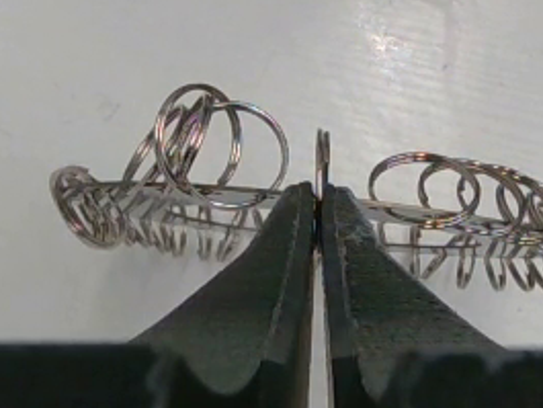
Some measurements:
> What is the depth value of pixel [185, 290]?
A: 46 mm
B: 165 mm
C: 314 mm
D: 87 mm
C
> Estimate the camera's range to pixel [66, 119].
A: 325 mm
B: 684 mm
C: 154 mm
A
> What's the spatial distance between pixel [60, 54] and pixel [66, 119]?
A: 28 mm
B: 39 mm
A
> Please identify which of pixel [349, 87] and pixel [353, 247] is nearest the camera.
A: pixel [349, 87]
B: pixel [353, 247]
B
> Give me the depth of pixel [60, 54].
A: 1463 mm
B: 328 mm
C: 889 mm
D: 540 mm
B
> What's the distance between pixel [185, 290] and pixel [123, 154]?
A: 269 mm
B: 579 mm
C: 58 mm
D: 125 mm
C
